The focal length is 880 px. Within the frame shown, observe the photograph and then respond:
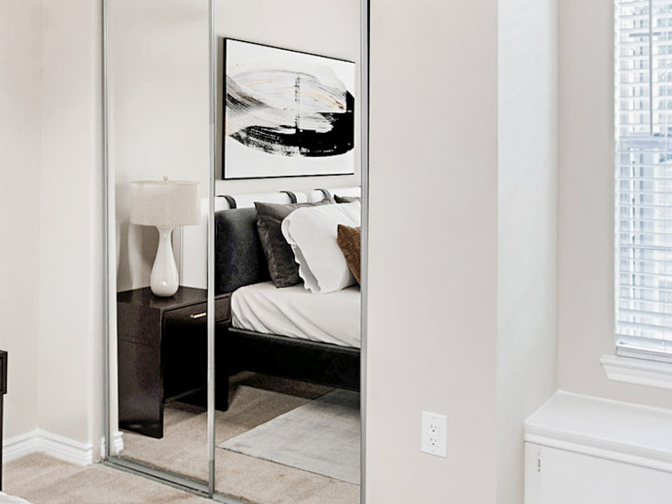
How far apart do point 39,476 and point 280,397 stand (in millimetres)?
1090

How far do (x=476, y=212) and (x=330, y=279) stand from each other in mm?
618

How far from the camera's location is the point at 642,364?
348cm

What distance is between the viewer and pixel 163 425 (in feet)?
11.7

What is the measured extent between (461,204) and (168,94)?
125 cm

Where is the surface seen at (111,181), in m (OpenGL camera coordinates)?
(-0.94, 0.29, -3.57)

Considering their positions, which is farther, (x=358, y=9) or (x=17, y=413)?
(x=17, y=413)

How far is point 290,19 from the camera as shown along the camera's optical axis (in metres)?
3.16

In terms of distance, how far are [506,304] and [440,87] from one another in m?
0.72

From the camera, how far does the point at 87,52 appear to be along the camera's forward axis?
3555mm

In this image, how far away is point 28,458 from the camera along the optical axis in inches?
148

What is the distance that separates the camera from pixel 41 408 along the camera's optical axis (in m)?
3.83

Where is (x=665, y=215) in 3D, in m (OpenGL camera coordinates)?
(1.17, 0.15, -3.43)

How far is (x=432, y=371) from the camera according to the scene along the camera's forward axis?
3.01 meters

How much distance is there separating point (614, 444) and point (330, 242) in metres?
1.11

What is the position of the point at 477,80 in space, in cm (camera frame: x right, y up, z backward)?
(43, 54, -282)

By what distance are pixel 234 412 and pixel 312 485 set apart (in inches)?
15.5

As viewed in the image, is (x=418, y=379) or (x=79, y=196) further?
(x=79, y=196)

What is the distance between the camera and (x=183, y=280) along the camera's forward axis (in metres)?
3.48

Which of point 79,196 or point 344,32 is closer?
point 344,32

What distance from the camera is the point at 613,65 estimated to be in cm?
341
